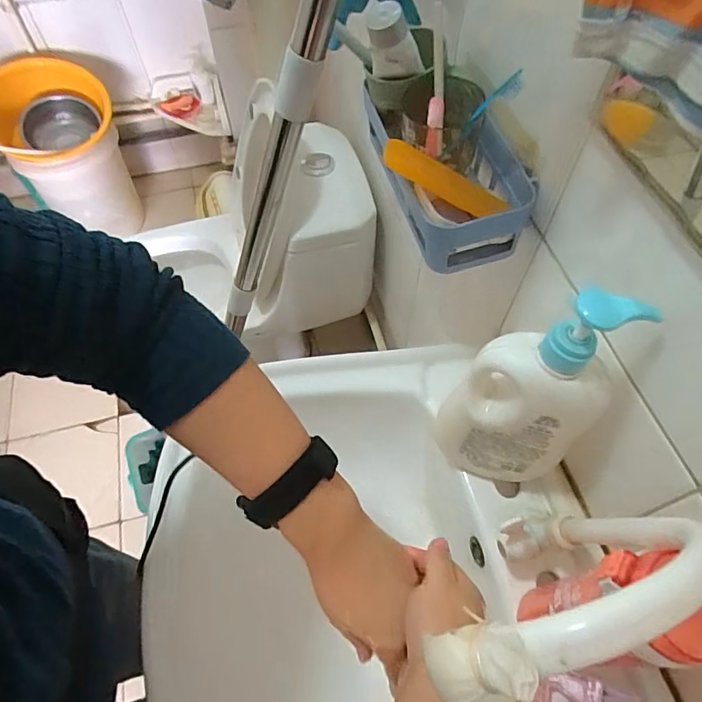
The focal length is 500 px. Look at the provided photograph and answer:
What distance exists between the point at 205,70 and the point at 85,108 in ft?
1.31

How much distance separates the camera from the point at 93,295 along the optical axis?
0.26 m

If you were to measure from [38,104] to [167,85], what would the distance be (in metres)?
0.41

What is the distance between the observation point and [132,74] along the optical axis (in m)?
1.66

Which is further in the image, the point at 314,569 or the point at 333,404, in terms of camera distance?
the point at 333,404

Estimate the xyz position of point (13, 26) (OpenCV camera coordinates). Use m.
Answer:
(-0.967, -0.930, 1.431)

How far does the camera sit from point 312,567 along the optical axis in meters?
0.34

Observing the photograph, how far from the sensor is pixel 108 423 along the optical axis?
1.41m

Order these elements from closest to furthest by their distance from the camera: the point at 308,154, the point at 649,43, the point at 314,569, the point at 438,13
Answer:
the point at 649,43, the point at 314,569, the point at 438,13, the point at 308,154

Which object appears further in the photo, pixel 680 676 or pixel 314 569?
pixel 680 676

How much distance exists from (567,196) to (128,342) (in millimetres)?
372

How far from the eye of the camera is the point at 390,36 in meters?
0.44

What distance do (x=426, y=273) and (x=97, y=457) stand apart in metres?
1.05

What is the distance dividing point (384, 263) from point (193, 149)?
115.8 cm

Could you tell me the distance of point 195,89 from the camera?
1729 mm

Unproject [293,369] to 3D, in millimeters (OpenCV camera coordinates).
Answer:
(-68, 22, 589)

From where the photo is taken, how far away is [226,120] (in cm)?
170.0

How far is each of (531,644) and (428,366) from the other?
400mm

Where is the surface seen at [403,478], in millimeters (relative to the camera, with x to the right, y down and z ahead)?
(73, 177, 692)

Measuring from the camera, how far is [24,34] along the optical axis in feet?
4.77

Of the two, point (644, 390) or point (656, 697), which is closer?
point (644, 390)

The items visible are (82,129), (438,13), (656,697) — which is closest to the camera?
(656,697)

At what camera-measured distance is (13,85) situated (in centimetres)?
152.3
